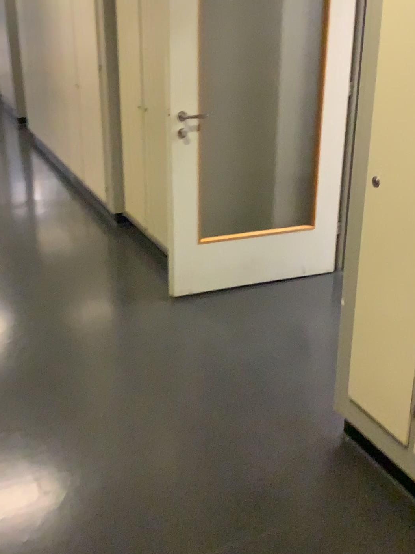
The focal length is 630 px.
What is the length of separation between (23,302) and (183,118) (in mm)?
1323

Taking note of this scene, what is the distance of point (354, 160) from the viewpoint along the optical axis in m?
1.98

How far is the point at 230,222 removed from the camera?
374 cm

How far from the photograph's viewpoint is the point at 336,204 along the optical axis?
356 centimetres

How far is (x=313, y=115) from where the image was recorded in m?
3.37

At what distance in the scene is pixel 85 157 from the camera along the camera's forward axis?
4.78 metres

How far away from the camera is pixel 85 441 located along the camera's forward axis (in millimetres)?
2305

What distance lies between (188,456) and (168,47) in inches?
73.2

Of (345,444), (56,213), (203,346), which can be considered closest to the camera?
(345,444)

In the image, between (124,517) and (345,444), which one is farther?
(345,444)

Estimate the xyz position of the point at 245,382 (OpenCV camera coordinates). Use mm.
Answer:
(157, 439, 2683)

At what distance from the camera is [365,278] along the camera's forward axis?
202cm

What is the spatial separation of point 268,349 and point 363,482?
0.90 m

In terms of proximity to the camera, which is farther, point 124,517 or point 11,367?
point 11,367

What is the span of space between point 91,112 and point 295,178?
1.76 m

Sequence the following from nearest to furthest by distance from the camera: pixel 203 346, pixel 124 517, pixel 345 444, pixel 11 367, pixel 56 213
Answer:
pixel 124 517, pixel 345 444, pixel 11 367, pixel 203 346, pixel 56 213

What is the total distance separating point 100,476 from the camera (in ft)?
7.01

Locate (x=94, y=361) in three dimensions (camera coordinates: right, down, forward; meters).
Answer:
(-0.51, 0.38, 2.82)

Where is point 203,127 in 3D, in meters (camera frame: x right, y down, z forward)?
(-0.02, -0.84, 3.48)

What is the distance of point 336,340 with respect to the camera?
95.7 inches

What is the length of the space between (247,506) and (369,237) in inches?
36.4

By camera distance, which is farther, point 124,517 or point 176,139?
point 176,139

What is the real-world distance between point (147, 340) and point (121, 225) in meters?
1.62
